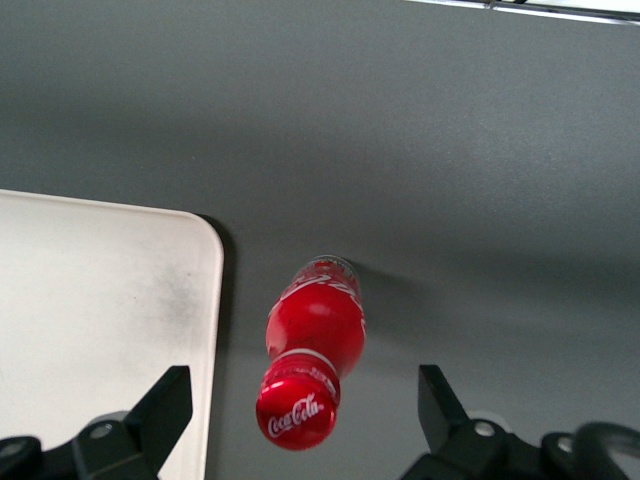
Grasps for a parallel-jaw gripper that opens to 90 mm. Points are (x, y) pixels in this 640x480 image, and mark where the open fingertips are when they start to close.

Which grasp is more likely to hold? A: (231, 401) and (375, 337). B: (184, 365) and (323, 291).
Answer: A

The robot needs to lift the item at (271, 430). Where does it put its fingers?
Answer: [[242, 360], [366, 384]]

